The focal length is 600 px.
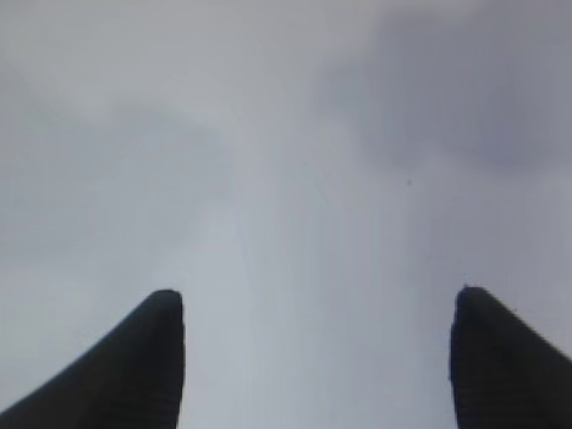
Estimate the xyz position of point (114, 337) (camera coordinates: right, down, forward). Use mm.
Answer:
(-27, 20, 99)

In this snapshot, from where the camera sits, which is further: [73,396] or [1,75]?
[1,75]

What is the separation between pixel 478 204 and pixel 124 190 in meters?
0.152

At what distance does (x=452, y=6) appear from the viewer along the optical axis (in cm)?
25.0

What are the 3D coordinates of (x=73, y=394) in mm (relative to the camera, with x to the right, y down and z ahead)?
(-28, 24, 83)

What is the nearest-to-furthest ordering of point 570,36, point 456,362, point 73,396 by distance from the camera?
point 73,396, point 456,362, point 570,36

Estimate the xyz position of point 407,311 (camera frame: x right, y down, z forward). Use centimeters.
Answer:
(5.2, 4.1, 25.8)

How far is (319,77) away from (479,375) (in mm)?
174

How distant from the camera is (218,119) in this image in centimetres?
25.8

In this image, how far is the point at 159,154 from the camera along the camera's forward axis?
0.260 meters

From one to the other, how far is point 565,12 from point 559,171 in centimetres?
6.7

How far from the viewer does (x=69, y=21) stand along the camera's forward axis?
258 mm

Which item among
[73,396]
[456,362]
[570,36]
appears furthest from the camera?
[570,36]

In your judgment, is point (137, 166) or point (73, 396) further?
point (137, 166)

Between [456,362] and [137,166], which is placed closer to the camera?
[456,362]

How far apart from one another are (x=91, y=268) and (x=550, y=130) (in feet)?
0.670

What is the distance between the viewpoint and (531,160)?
0.251 m

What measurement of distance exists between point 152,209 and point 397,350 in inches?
4.75

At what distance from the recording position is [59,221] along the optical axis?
0.263 metres

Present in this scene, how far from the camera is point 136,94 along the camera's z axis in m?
0.259

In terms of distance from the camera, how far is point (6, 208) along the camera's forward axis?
0.264 metres

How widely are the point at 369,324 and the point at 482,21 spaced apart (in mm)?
138

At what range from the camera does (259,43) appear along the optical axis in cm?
25.5
